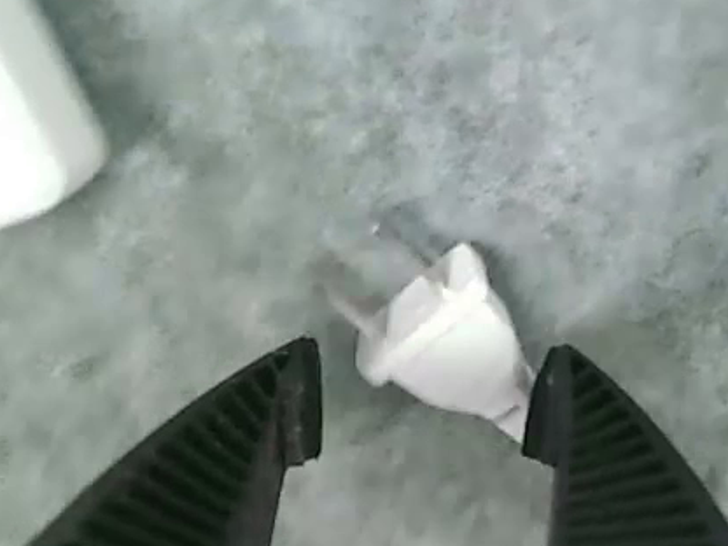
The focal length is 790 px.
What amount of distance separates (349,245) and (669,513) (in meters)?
0.060

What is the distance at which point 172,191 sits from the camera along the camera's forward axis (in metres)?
0.120

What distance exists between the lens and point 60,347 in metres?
0.130

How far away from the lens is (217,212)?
0.400 feet

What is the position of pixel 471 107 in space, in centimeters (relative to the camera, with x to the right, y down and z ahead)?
(1.6, -2.5, 11.7)

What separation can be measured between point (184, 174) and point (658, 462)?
77 millimetres

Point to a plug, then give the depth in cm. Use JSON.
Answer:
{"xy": [440, 336], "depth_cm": 11.7}

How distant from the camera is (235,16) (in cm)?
10.9

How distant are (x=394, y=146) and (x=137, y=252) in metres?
0.043

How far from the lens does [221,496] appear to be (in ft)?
0.319

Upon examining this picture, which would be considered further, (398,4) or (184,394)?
(184,394)

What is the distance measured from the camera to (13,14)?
99mm

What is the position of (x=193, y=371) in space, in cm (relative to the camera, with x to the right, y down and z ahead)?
(-2.9, 1.6, 13.4)

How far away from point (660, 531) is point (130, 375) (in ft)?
0.280

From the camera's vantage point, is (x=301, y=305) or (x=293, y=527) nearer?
(x=301, y=305)

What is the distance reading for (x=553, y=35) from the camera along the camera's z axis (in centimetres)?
11.3

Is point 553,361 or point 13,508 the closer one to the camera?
point 553,361

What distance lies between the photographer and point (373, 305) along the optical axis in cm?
13.1
